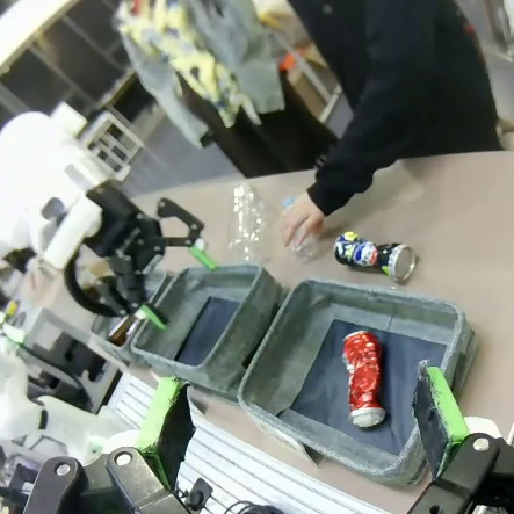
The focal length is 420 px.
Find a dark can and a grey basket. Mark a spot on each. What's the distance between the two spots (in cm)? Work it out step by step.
Dark can: at (396, 259), depth ≈ 61.2 cm
Grey basket: at (280, 368), depth ≈ 66.2 cm
Difference in the image plane ≈ 24.3 cm
Depth difference = 66.2 - 61.2 = 5.0 cm
Distance = √(difference in the image plane² + depth difference²) = √(24.3² + 5.0²) = 24.8 cm
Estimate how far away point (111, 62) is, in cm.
511.7
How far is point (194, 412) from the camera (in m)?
0.793
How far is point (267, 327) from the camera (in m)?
0.716
